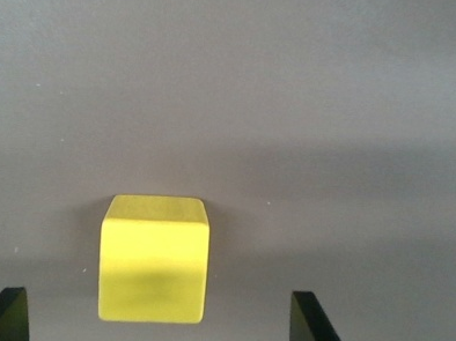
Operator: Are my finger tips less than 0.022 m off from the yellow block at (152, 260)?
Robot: no
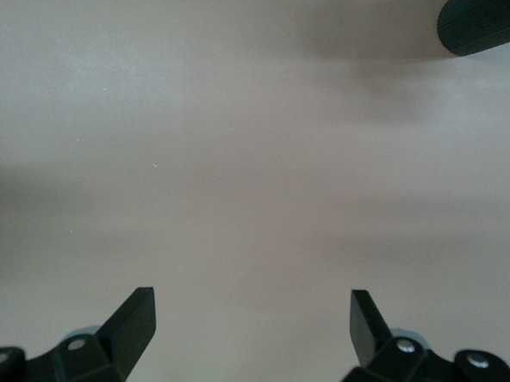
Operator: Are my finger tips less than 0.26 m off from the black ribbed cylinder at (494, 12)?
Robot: no
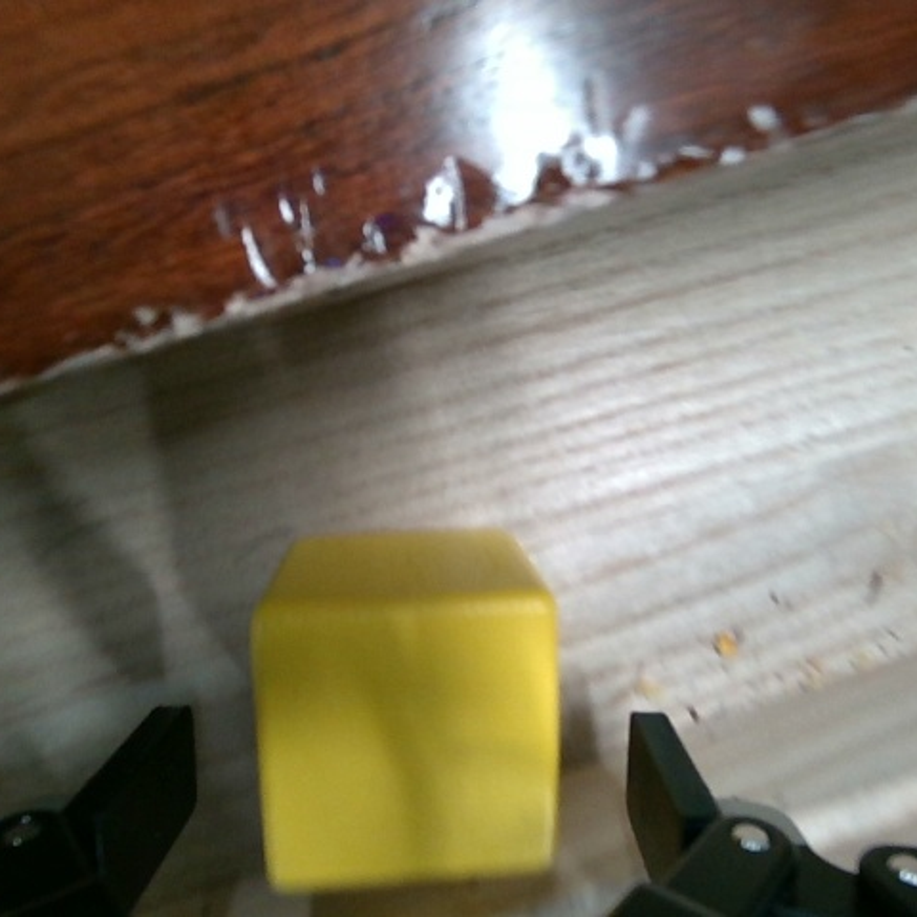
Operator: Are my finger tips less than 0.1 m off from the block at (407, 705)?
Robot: yes
